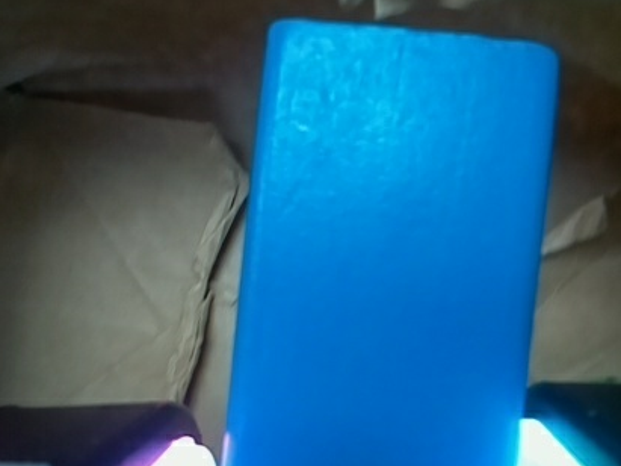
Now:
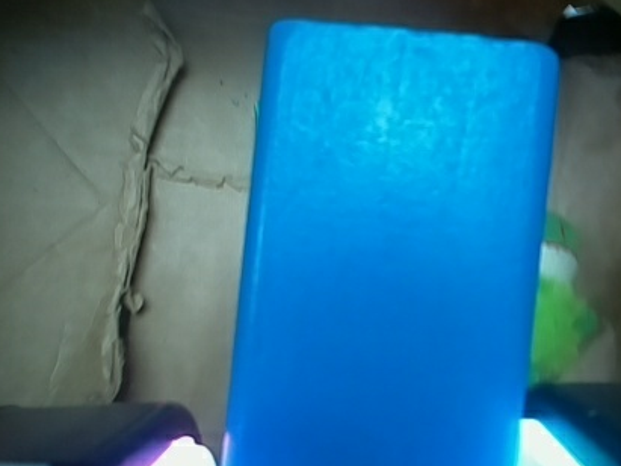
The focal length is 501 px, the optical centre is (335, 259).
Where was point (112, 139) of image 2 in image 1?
[177, 264]
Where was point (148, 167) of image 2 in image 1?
[209, 295]
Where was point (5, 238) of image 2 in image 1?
[70, 353]
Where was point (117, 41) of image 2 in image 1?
[191, 163]
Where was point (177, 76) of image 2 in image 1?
[242, 206]
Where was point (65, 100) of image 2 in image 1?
[137, 221]
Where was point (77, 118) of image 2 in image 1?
[147, 240]
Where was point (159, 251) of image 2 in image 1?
[210, 381]
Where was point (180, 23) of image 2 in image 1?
[254, 146]
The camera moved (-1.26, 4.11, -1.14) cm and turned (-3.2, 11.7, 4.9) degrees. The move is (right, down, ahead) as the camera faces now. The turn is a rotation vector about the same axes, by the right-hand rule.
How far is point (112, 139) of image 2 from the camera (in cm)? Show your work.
Same point in image 1: (177, 264)
Lens distortion: small
With the camera's turn undone = (177, 264) rotated by (3.2, -11.7, -4.9) degrees = (55, 255)
Disparity in y = 255 - 139 = 116 px
Pixels from centre = 255 - 259 = -4 px
Depth = (focal length × move down - pixels from centre × move ahead) / disparity = (501 × 4.11 - (-4) × (-1.14)) / 116 = (2059.11 - 4.56) / 116 = 2054.55 / 116 = 17.7 cm
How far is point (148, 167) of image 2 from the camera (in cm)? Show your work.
Same point in image 1: (209, 295)
Lens distortion: small
With the camera's turn undone = (209, 295) rotated by (3.2, -11.7, -4.9) degrees = (96, 285)
Disparity in y = 285 - 167 = 118 px
Pixels from centre = 285 - 259 = 26 px
Depth = (focal length × move down - pixels from centre × move ahead) / disparity = (501 × 4.11 - 26 × (-1.14)) / 118 = (2059.11 - (-29.64)) / 118 = 2088.75 / 118 = 17.7 cm
